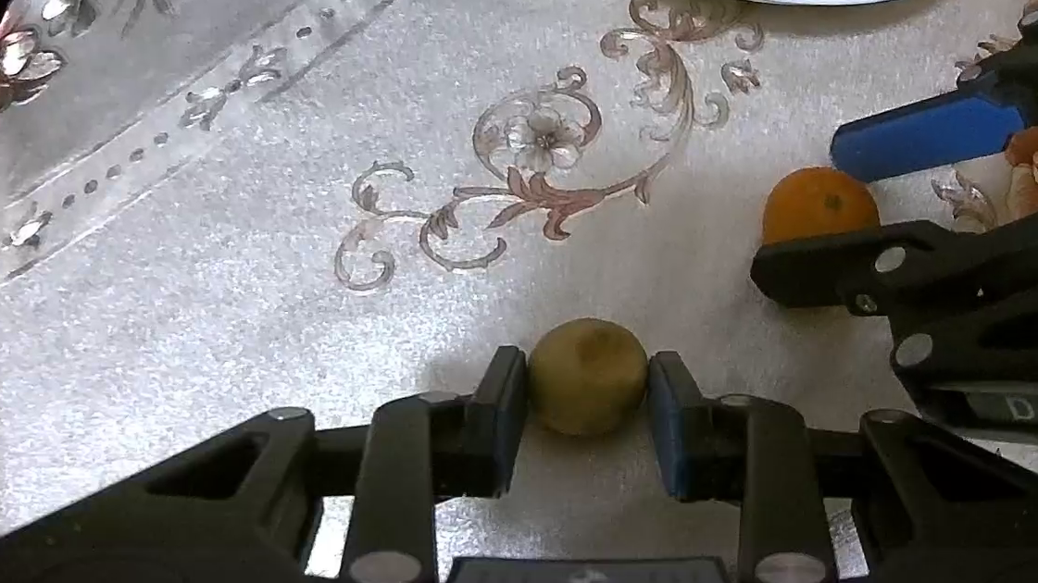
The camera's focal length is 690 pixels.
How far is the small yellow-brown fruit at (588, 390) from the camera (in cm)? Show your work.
Real span ≈ 2.6 cm
Endpoints: (588, 317), (588, 440)
Span in pixels = 440 - 317 = 123 px
Distance from the camera = focal length · real span / span in pixels = 690 · 2.6 / 123 = 14.6 cm
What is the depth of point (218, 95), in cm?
20.5
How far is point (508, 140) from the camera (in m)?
0.20
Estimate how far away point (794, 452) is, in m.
0.08
